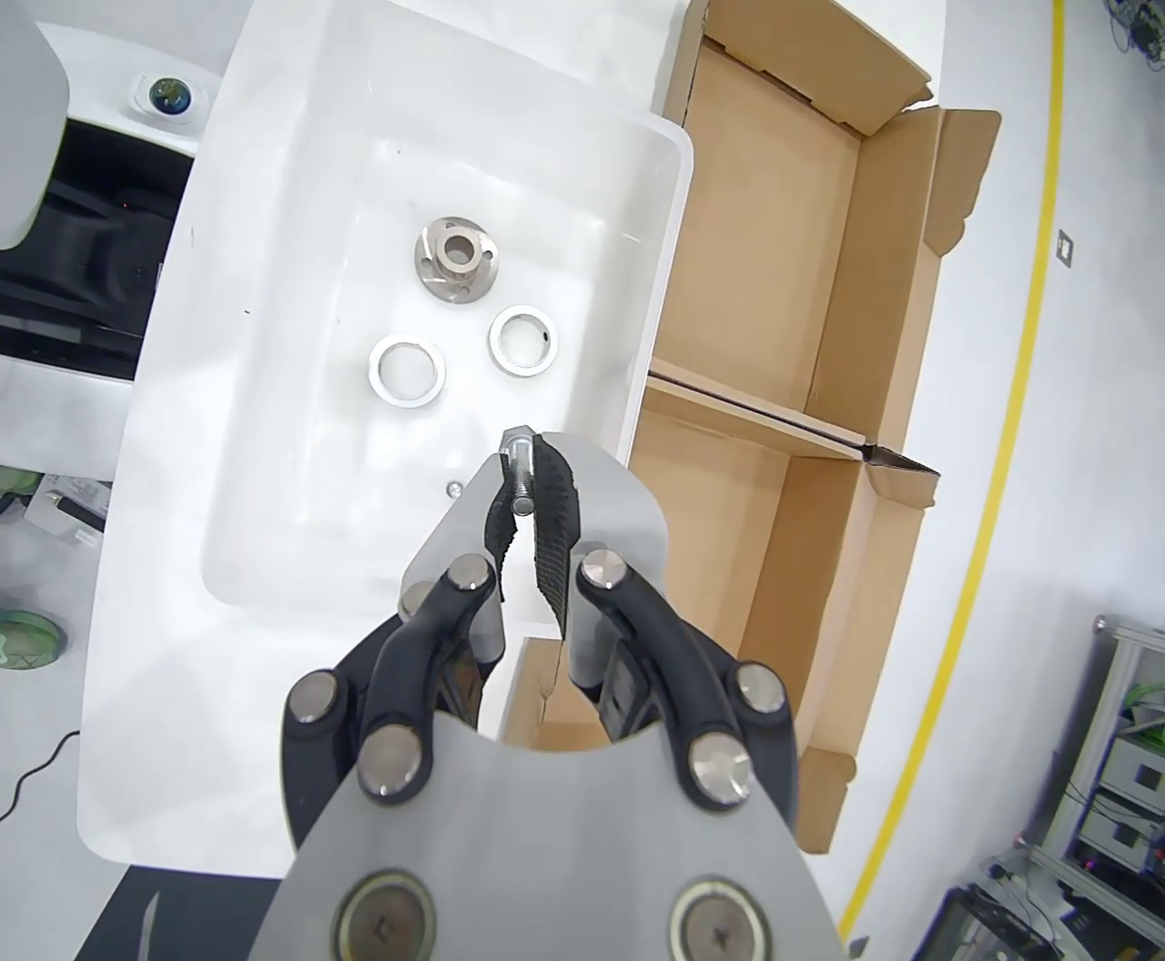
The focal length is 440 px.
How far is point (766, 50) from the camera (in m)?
0.33
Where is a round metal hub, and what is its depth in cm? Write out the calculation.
Pixel: (459, 255)
Endpoints: (415, 246), (495, 273)
Size in pixels = √((495 - 415)² + (273 - 246)²) = 84 px
Physical size ≈ 5.4 cm
Depth = focal length · physical size / size in pixels = 440 · 5.4 / 84 = 28.3 cm
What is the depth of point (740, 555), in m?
0.39
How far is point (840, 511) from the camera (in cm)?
35.0
